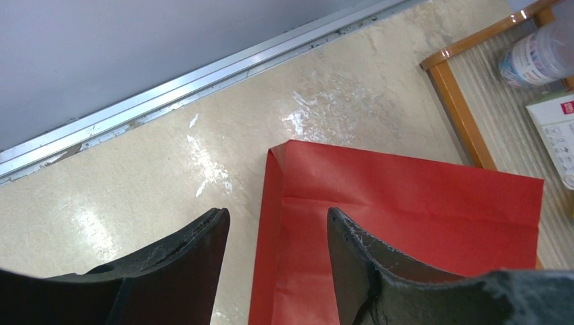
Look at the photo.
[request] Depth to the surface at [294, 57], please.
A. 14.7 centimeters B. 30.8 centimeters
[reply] B.
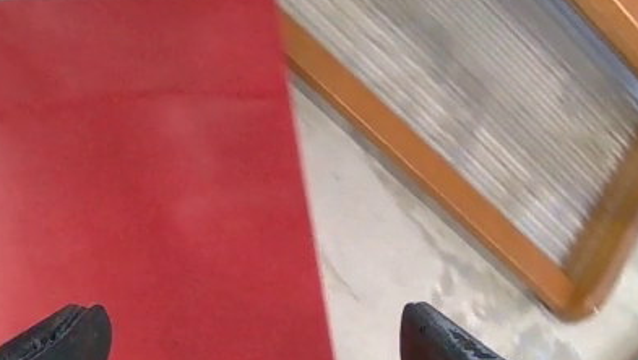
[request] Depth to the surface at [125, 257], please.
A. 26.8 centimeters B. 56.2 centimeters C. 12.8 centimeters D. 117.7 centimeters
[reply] A.
